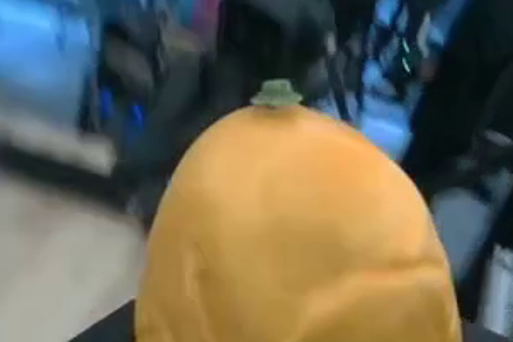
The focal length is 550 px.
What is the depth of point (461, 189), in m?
0.627
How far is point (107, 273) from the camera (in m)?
0.558
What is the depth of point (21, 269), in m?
0.524
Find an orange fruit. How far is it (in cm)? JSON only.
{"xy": [296, 307], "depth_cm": 7.1}
